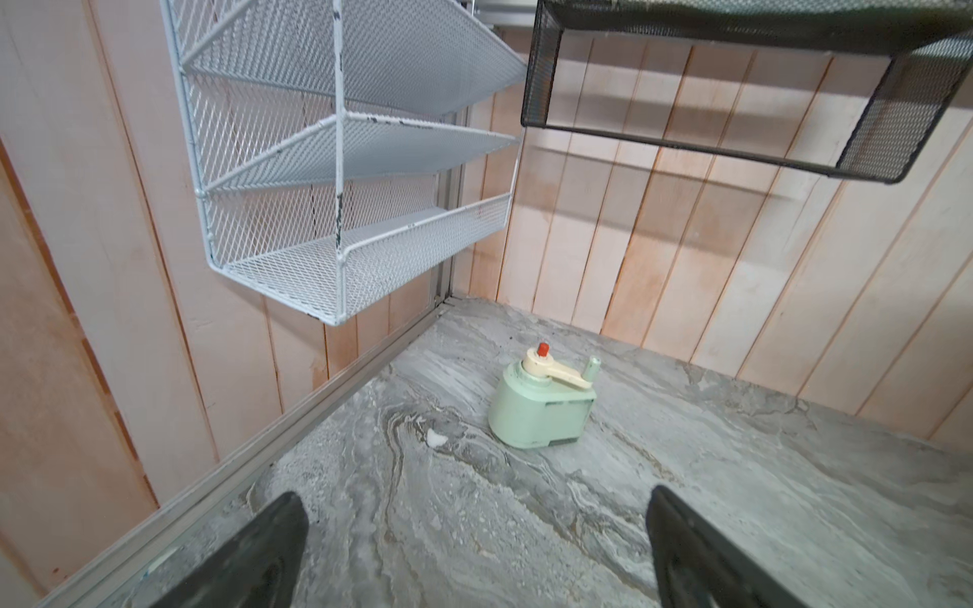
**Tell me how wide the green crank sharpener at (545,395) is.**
8.9 centimeters

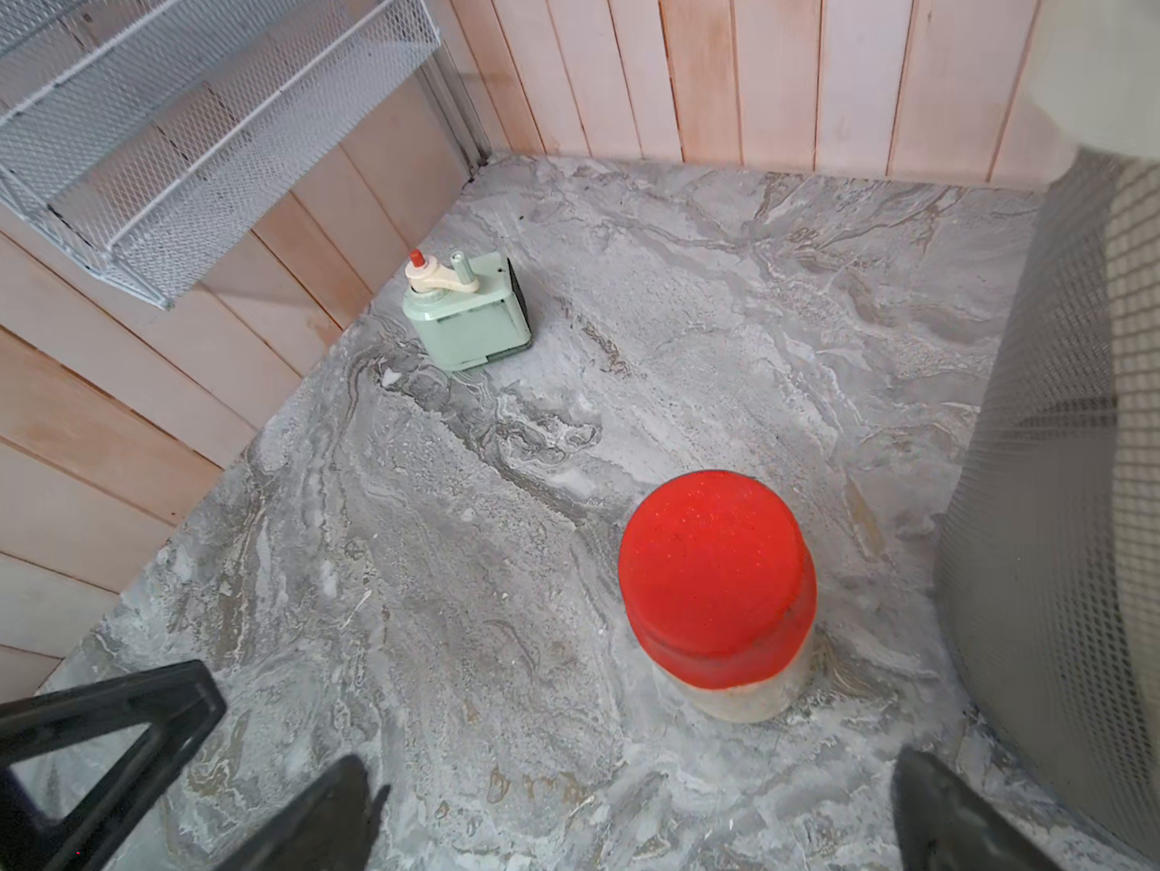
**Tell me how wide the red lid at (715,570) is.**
6.4 centimeters

